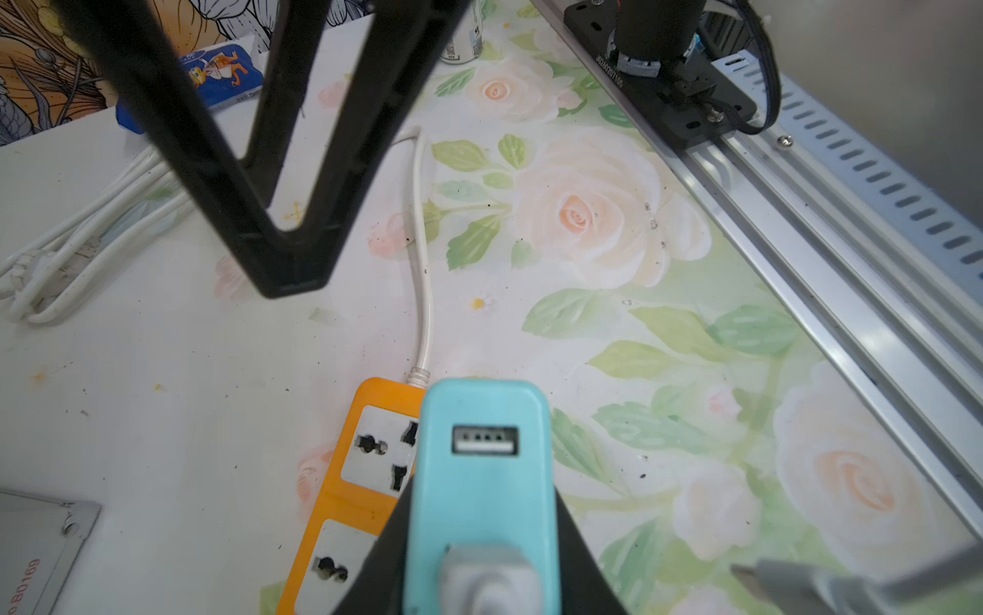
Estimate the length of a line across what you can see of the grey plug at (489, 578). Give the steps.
Physical size: about 1.6 cm
Opposite edges: (438, 578), (540, 578)
Size in pixels = 540 - 438 = 102 px
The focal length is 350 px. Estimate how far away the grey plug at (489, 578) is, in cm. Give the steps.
Distance from the camera = focal length * physical size / size in pixels = 350 * 1.6 / 102 = 5.5 cm
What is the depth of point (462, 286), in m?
0.24
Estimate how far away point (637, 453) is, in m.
0.18
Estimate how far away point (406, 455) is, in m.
0.17
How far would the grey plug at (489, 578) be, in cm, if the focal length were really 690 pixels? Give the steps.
Distance from the camera = focal length * physical size / size in pixels = 690 * 1.6 / 102 = 10.8 cm
